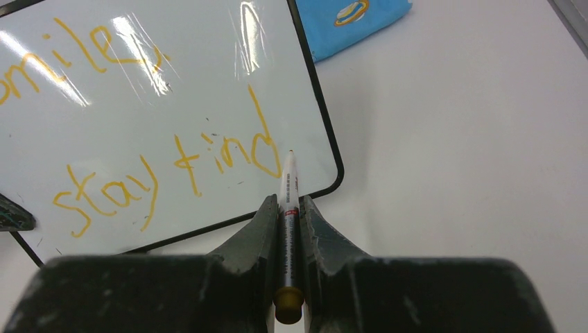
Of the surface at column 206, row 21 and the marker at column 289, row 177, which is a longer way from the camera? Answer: surface at column 206, row 21
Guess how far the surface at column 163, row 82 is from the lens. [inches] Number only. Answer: 9.2
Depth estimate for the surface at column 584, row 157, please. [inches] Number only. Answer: 11.0
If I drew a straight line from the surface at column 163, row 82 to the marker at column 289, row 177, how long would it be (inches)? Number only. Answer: 5.4
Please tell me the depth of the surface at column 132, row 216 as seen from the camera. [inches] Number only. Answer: 10.9
